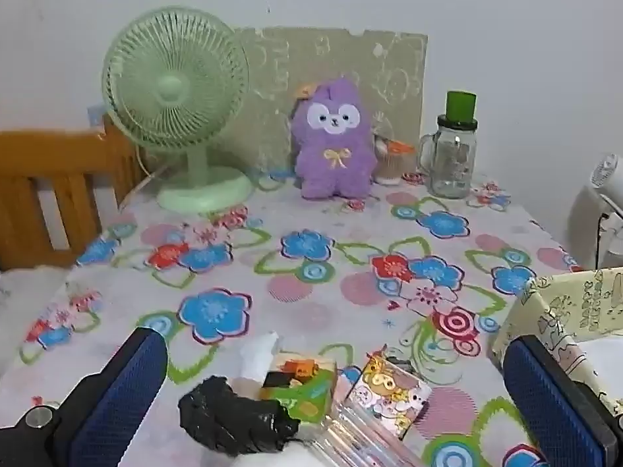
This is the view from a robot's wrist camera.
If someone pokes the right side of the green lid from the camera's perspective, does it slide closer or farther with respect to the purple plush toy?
closer

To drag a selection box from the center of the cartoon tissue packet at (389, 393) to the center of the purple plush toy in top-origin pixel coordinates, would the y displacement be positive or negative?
negative

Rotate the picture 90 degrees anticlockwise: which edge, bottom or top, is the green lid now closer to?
top

